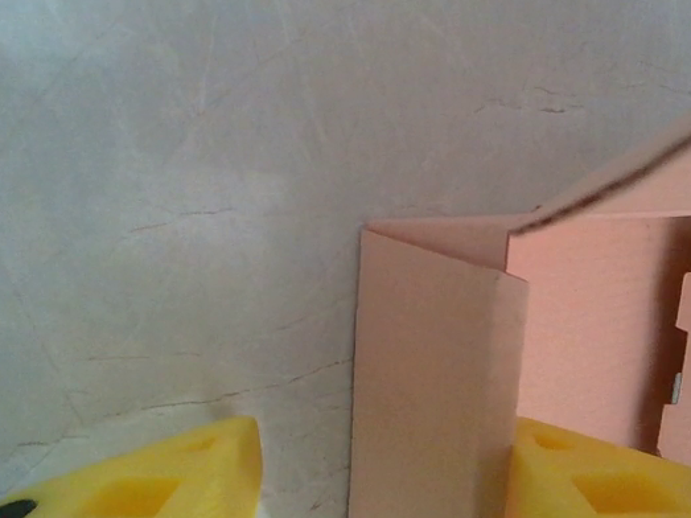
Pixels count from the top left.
- Estimate how far the paper box at (x=551, y=301) sits to the left or right of the gripper tips. (in centimeters)
= right 5.0
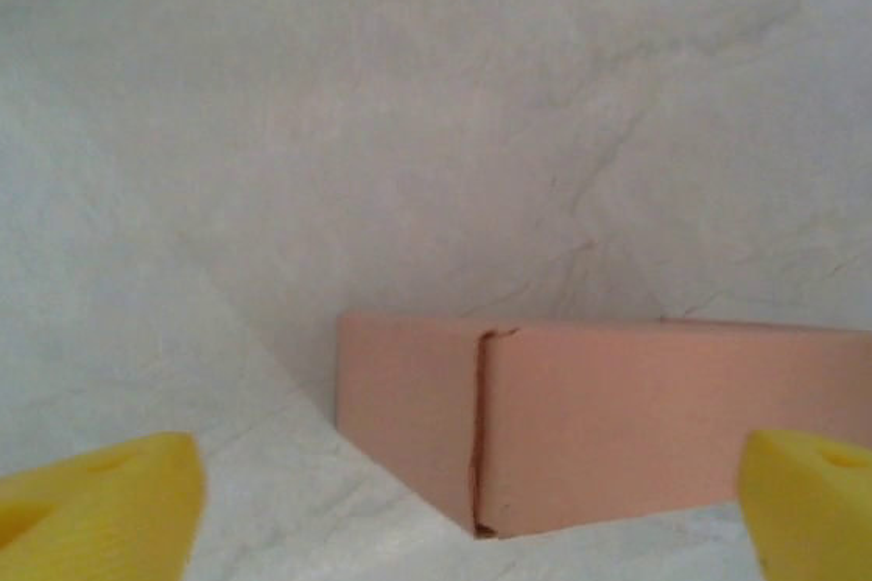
- Estimate how far the cardboard at (x=523, y=426) sits to the left or right of the gripper tips. (in centimeters)
= right 1.1
